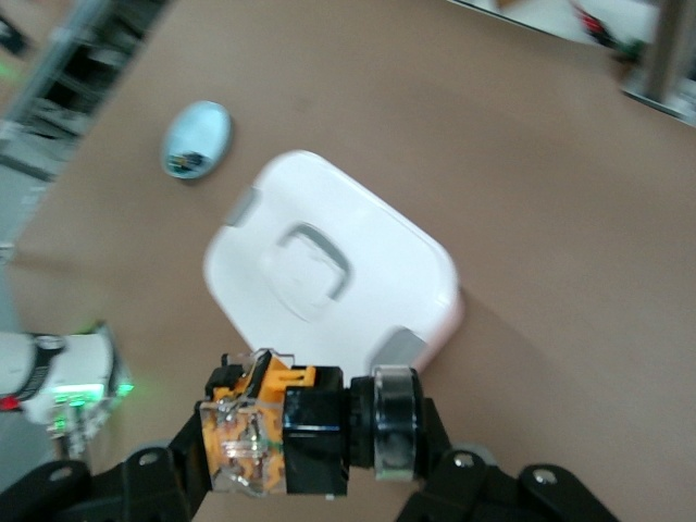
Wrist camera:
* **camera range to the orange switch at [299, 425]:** 12.3 centimetres
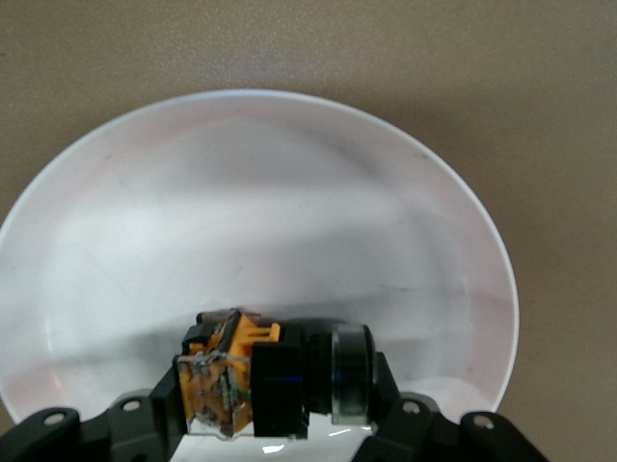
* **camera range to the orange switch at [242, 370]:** 12.3 centimetres
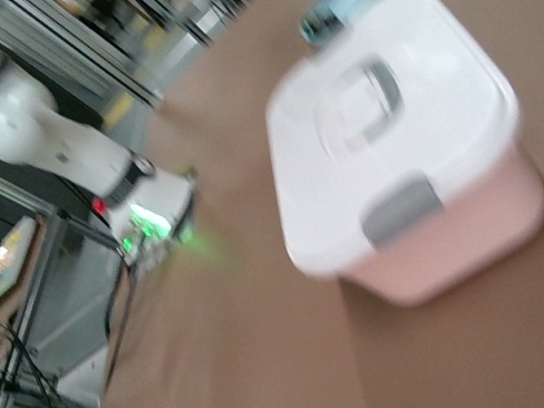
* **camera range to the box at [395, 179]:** 41.7 centimetres
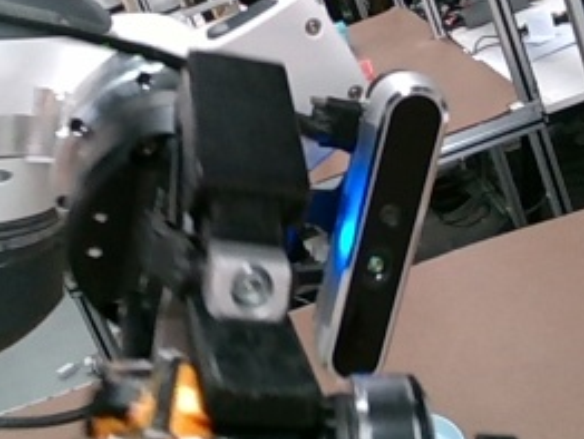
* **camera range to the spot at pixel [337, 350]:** 33.3 centimetres
